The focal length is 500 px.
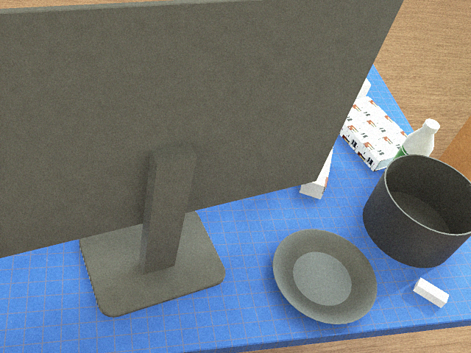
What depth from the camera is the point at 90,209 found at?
68.2 cm

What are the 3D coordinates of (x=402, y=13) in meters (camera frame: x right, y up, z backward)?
(1.086, 1.062, -3.244)

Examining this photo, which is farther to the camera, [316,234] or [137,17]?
[316,234]

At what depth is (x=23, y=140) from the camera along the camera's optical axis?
54.5cm

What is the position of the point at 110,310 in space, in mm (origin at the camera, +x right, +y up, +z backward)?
(-195, -209, -773)

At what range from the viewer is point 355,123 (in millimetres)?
1174

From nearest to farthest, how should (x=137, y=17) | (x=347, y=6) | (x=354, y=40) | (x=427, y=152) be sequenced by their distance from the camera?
(x=137, y=17) → (x=347, y=6) → (x=354, y=40) → (x=427, y=152)

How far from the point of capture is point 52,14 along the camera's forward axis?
452 millimetres

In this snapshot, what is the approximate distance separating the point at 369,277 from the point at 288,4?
0.544 meters

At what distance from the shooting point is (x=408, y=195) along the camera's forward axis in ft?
3.576

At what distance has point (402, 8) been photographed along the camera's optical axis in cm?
329.7

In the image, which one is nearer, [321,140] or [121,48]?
[121,48]

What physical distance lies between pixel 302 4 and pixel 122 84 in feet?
0.735

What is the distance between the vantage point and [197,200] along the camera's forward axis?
0.779 meters

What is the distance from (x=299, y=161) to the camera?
82.4 cm

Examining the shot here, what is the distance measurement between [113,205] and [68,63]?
9.95 inches

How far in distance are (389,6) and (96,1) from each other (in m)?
2.298
